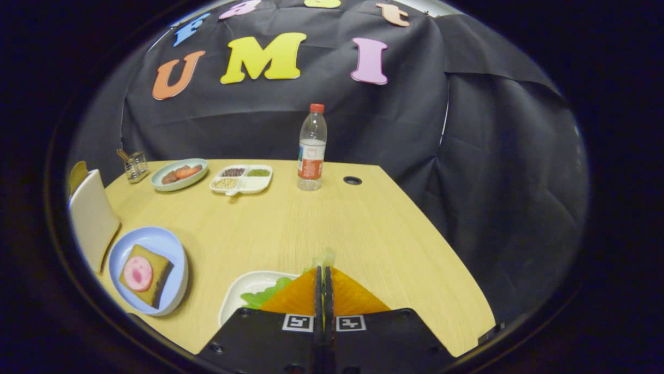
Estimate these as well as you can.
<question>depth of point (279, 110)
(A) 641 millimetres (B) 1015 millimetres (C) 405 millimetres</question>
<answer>A</answer>
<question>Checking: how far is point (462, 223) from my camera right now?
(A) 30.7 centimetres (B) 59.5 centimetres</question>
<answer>B</answer>
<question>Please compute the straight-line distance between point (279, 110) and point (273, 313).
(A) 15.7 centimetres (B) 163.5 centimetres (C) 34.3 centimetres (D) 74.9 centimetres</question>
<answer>D</answer>
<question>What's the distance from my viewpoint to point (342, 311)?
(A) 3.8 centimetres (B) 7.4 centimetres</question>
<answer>B</answer>
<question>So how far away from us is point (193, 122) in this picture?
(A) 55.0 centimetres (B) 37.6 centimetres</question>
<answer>A</answer>
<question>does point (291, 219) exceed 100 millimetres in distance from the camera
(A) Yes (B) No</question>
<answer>A</answer>
